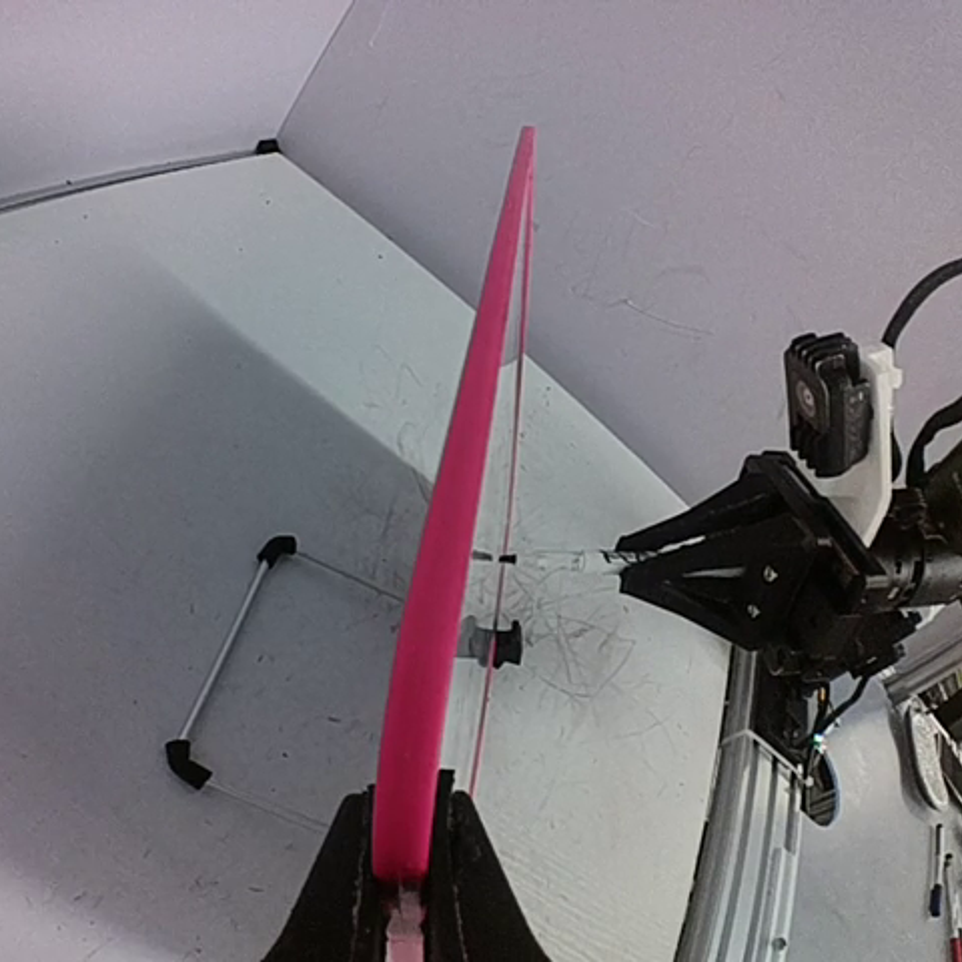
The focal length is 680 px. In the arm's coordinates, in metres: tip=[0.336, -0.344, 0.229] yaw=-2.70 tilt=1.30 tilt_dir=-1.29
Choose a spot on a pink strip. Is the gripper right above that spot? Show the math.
Pink strip: at (435, 600)
Spot straight below the gripper: (145, 928)
Gap right in the image ~ -0.019 m (measured in the arm's xy plane; from this camera angle, the point appears right of the landing spot)
Gap up in the image ~ 0.012 m
Image right, in the arm's axes = (cos(yaw), sin(yaw)) = (cos(-2.70), sin(-2.70)) = (-0.904, -0.427)
Image up, in the arm's axes = (-sin(yaw), cos(yaw)) = (0.427, -0.904)
Move = gap right * image right + gap up * image up = -0.019 * (-0.904, -0.427) + 0.012 * (0.427, -0.904) = (0.022, -0.003) m
Target = tip + move = (0.336, -0.344) + (0.022, -0.003) = (0.358, -0.347) m
Distance to move = sqrt(0.022**2 + (-0.003)**2) = 0.022 m
Lined up (within 0.02 m)? 0.022 >= 0.02, so no
